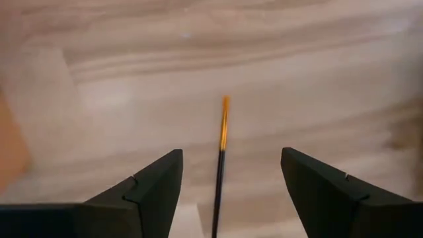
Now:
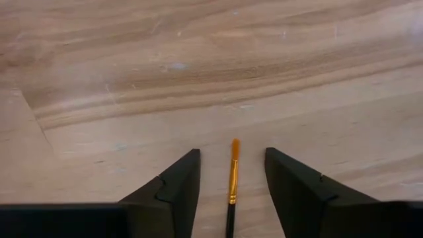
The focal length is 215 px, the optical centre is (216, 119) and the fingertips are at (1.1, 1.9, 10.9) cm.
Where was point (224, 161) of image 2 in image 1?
[216, 114]
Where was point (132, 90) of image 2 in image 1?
[148, 53]
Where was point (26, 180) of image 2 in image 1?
[59, 124]
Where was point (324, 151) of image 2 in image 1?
[291, 108]
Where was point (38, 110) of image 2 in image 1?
[73, 67]
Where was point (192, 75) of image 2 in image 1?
[194, 43]
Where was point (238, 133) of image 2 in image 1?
[228, 91]
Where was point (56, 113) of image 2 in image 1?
[87, 70]
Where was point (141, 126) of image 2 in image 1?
[153, 83]
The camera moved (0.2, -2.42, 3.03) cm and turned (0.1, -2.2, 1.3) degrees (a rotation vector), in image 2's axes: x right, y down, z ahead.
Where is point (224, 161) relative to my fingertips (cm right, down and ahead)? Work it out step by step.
Same point in image 1: (216, 114)
Lens distortion: small
Corrected for the turn = (216, 114) rotated by (-0.1, 2.2, -1.3) degrees = (224, 114)
Disparity in y = 114 - 161 = -47 px
Pixels from centre = 114 - 119 = -5 px
Depth = (focal length * move down - pixels from centre * move ahead) / disparity = (215 * (-2.42) - (-5) * 3.03) / (-47) = (-520.3 - (-15.15)) / (-47) = -505.15 / (-47) = 10.7 cm
Right of the camera = (x - centre x) * depth / focal length = (224 - 216) * 10.7 / 215 = 0.4 cm
Down from the camera = (y - centre y) * depth / focal length = (161 - 119) * 10.7 / 215 = 2.1 cm
From the fingertips = (right, down, depth) - fingertips = (0.4, 2.1, 10.7) - (1.1, 1.9, 10.9) = (-0.7, 0.2, -0.2) cm
Would the fingertips close on that exact spot? yes
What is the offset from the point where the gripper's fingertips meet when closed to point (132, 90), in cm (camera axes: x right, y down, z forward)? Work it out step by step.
Same point in image 1: (148, 53)
Lens distortion: small
Corrected for the turn = (148, 53) rotated by (-0.1, 2.2, -1.3) degrees = (156, 56)
Disparity in y = 56 - 90 = -34 px
Pixels from centre = 56 - 119 = -63 px
Depth = (focal length * move down - pixels from centre * move ahead) / disparity = (215 * (-2.42) - (-63) * 3.03) / (-34) = (-520.3 - (-190.89)) / (-34) = -329.41 / (-34) = 9.7 cm
Right of the camera = (x - centre x) * depth / focal length = (132 - 216) * 9.7 / 215 = -3.8 cm
Down from the camera = (y - centre y) * depth / focal length = (90 - 119) * 9.7 / 215 = -1.3 cm
From the fingertips = (right, down, depth) - fingertips = (-3.8, -1.3, 9.7) - (1.1, 1.9, 10.9) = (-4.9, -3.2, -1.2) cm
Would the fingertips close on that exact spot? no
